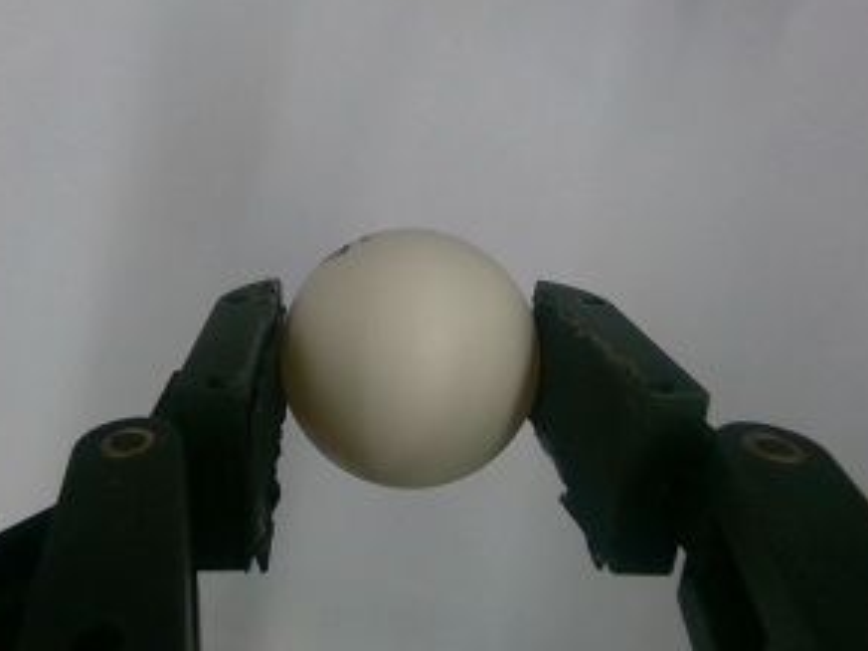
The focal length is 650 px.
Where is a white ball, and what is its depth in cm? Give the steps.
Pixel: (410, 356)
Edge pixels: (410, 231), (410, 488)
Size in pixels = 488 − 231 = 257 px
Real size ≈ 3.4 cm
Distance = focal length × real size ÷ size in pixels = 650 × 3.4 ÷ 257 = 8.6 cm
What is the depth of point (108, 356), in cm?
30.6
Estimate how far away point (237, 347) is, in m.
0.079
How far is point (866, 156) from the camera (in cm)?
25.9
